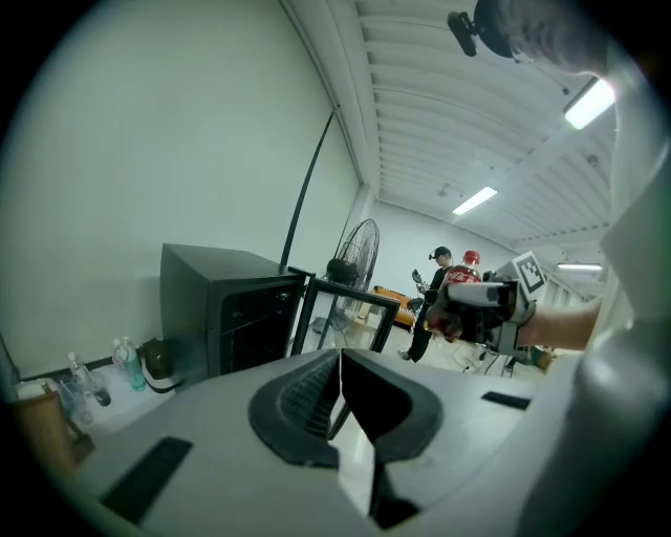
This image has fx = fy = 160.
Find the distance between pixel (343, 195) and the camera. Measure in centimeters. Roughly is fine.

About 246 centimeters

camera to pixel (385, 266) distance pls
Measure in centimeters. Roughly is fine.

About 396 centimeters

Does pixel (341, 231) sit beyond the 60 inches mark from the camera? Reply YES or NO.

YES

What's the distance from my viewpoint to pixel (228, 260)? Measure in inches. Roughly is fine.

About 17 inches

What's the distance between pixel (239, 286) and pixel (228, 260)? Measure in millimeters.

About 187 millimeters

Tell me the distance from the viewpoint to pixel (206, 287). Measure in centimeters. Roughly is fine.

About 26 centimeters

